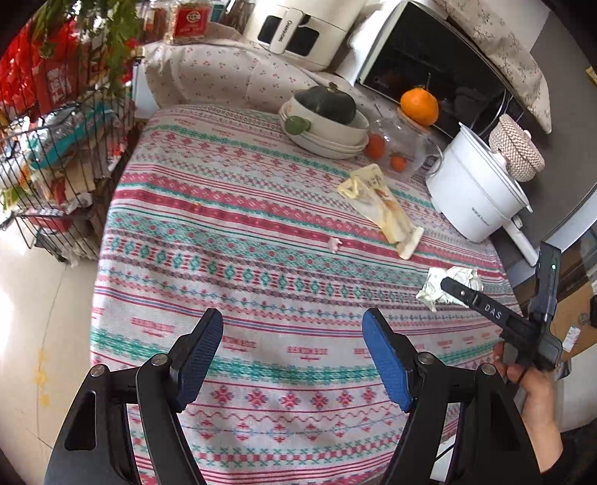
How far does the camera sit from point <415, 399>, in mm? 56 mm, roughly.
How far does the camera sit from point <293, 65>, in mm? 391 mm, roughly.
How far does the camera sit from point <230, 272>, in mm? 210 mm, roughly.
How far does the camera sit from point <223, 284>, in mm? 199 mm, roughly.
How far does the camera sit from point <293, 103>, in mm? 329 mm, roughly.
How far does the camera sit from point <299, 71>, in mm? 394 mm, roughly.
